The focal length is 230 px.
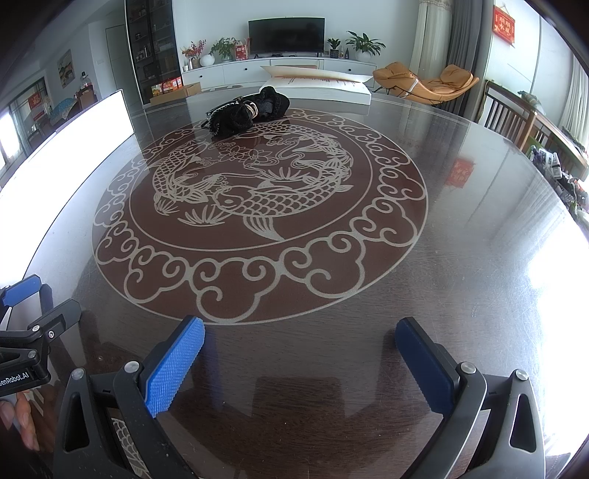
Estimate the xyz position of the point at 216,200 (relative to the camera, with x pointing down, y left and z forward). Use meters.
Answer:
(-0.042, 0.065, 0.169)

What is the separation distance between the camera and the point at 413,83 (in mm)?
1175

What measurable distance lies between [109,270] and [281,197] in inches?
5.87

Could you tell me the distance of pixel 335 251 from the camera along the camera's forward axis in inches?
5.50

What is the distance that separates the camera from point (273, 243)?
143mm

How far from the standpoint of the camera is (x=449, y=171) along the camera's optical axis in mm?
206

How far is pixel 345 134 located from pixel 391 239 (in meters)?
0.164

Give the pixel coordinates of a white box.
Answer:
[317, 87]

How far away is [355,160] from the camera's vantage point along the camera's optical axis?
0.667 feet

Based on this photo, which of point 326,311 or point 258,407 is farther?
point 326,311

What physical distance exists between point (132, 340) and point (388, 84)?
2063mm

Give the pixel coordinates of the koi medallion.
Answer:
(258,206)

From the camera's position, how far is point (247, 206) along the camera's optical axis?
16.4 centimetres

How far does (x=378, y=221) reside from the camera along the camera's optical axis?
0.155m

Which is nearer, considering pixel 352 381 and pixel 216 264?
pixel 352 381

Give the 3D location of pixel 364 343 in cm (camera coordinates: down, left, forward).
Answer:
(4.6, -3.4, 10.7)

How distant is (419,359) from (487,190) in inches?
9.35

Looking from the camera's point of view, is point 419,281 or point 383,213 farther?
point 383,213

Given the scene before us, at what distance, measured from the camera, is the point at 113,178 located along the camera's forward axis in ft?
0.689

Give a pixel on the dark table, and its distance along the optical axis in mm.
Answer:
(479, 228), 154 mm
